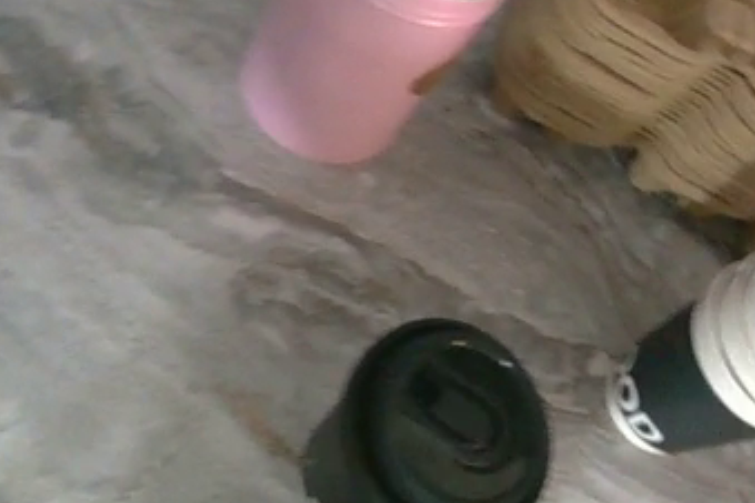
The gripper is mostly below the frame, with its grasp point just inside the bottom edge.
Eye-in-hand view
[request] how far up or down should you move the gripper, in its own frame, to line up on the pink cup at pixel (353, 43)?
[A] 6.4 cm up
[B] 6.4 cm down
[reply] [B]
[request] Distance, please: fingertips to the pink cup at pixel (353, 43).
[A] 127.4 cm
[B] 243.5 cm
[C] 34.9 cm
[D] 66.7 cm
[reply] [C]
